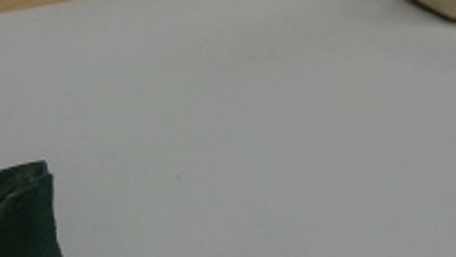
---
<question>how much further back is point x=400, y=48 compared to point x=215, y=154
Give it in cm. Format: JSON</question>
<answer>{"value_cm": 8.5}</answer>
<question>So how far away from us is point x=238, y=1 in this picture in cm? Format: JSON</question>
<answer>{"value_cm": 40.1}</answer>
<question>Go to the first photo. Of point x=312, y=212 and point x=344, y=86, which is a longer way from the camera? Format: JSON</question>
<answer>{"value": "point x=344, y=86"}</answer>
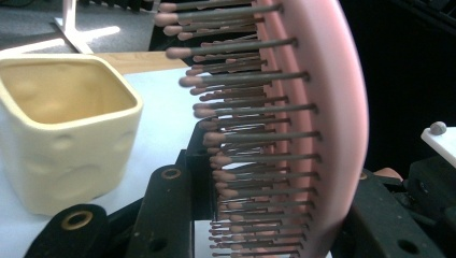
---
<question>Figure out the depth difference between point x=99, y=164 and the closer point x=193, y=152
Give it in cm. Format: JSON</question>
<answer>{"value_cm": 10.7}</answer>
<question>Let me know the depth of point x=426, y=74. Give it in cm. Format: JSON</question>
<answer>{"value_cm": 75.6}</answer>
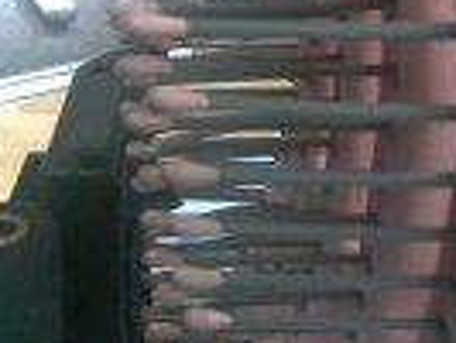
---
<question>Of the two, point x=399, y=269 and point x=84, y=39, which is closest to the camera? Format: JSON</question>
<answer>{"value": "point x=399, y=269"}</answer>
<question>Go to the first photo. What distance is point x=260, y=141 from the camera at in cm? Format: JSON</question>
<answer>{"value_cm": 24.9}</answer>
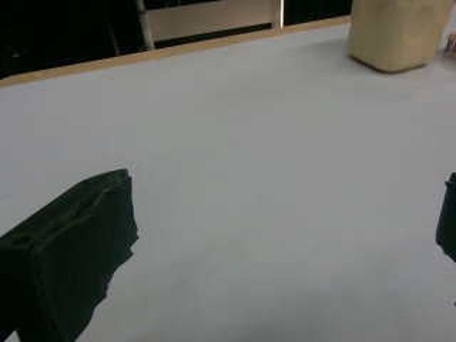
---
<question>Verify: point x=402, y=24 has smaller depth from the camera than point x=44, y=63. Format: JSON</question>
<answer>{"value": true}</answer>
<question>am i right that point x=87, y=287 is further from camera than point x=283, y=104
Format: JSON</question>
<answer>{"value": false}</answer>
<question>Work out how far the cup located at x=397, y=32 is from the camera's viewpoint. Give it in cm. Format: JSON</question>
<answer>{"value_cm": 29.9}</answer>
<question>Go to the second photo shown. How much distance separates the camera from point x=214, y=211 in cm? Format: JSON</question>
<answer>{"value_cm": 8.3}</answer>
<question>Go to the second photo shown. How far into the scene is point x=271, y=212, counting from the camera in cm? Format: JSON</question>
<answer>{"value_cm": 7.4}</answer>
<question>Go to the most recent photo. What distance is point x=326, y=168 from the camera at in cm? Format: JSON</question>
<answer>{"value_cm": 22.0}</answer>
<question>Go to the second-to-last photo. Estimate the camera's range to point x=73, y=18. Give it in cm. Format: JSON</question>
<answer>{"value_cm": 150.1}</answer>
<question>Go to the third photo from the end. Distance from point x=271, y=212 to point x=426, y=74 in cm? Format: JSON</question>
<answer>{"value_cm": 95.4}</answer>
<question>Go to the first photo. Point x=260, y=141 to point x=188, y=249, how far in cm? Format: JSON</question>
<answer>{"value_cm": 7.7}</answer>
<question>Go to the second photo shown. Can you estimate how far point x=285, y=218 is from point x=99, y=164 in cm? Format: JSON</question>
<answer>{"value_cm": 16.7}</answer>
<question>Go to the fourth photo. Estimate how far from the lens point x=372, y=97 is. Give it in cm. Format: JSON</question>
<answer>{"value_cm": 29.5}</answer>
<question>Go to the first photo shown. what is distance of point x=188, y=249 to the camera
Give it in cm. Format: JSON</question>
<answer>{"value_cm": 19.3}</answer>
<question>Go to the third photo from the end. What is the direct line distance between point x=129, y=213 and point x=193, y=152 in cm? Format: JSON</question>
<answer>{"value_cm": 2.7}</answer>
